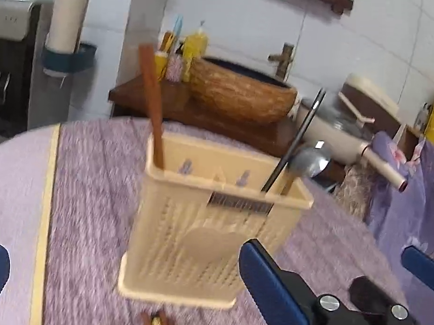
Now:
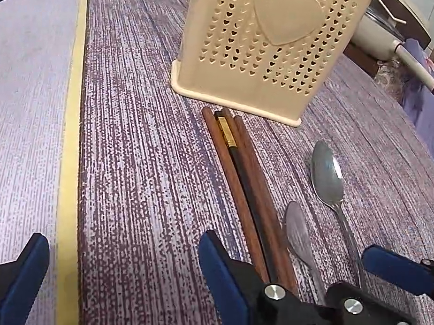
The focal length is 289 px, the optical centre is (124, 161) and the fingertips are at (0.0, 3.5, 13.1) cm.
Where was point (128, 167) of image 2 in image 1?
out of view
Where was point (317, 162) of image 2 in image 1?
out of view
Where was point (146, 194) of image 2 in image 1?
out of view
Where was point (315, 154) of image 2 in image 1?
out of view
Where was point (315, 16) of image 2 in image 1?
[241, 241]
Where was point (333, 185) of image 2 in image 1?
out of view
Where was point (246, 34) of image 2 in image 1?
[177, 258]
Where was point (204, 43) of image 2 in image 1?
[141, 265]
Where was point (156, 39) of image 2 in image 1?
[111, 224]
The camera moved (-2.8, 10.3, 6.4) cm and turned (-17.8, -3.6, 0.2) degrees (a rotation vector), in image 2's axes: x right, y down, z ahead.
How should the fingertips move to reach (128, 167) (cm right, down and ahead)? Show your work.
In image 1: out of view, so can't triangulate
Depth by eye ≈ 17.5 cm
Right of the camera = (x − centre x) × depth / focal length = (128 − 124) × 17.5 / 289 = 0.2 cm
Down from the camera = (y − centre y) × depth / focal length = (167 − 161) × 17.5 / 289 = 0.4 cm
From the fingertips = (right, down, depth) − fingertips = (0.2, 0.4, 17.5) − (0.0, 3.5, 13.1) = (0.2, -3.1, 4.4) cm
Would the fingertips close on that exact spot? no
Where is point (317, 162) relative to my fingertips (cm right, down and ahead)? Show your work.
In image 1: out of view, so can't triangulate
Depth by eye ≈ 18.4 cm
Right of the camera ≈ 14.7 cm
Down from the camera ≈ 0.1 cm
From the fingertips = (right, down, depth) − fingertips = (14.7, 0.1, 18.4) − (0.0, 3.5, 13.1) = (14.7, -3.4, 5.3) cm
Would the fingertips close on that exact spot? no
